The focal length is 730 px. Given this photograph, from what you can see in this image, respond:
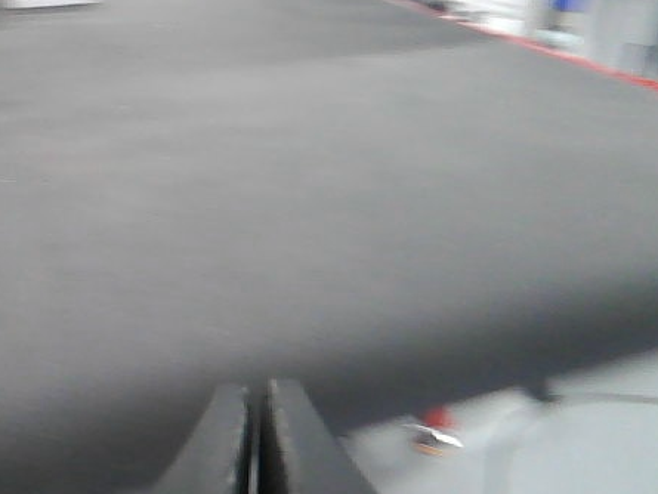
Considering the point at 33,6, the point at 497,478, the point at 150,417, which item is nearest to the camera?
the point at 150,417

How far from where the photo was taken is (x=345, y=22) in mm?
1183

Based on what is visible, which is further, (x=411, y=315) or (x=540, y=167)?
(x=540, y=167)

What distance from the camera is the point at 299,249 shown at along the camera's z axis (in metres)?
0.499

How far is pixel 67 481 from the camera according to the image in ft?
1.144

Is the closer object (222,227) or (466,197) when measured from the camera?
(222,227)

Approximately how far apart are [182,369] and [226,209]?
185 millimetres

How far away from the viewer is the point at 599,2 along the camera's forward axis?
1815 mm

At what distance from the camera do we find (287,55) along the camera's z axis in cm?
98.3

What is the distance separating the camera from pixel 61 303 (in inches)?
16.48

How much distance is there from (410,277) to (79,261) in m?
0.215

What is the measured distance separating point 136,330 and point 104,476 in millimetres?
83

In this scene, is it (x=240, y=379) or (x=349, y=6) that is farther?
(x=349, y=6)

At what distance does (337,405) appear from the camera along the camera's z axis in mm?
419

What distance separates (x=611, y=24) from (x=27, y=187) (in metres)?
1.623

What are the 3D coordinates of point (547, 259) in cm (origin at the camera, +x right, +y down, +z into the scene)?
(14.8, 0.9, 51.7)

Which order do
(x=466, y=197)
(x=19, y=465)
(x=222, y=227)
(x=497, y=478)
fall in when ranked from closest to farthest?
(x=19, y=465) < (x=222, y=227) < (x=466, y=197) < (x=497, y=478)

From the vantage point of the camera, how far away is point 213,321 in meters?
0.419

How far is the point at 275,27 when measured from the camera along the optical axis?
1.145 m

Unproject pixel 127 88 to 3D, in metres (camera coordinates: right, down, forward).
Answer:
(-0.227, -0.180, 0.814)

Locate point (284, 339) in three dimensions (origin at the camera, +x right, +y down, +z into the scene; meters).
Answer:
(-0.025, 0.053, 0.415)

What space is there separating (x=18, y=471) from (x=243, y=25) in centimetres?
93.1

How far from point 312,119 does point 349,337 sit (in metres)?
0.367
